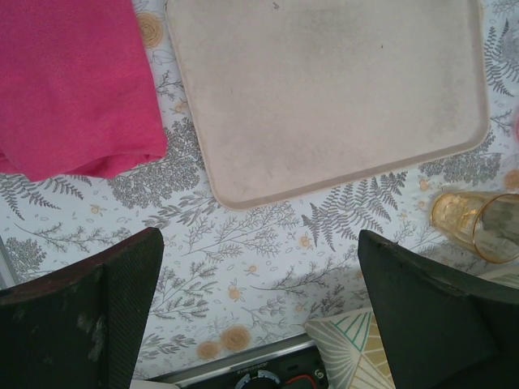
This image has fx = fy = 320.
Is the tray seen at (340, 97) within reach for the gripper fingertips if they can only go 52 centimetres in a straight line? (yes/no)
yes
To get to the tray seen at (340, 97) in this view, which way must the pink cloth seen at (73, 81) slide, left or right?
right
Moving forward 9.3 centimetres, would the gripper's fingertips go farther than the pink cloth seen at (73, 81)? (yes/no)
no
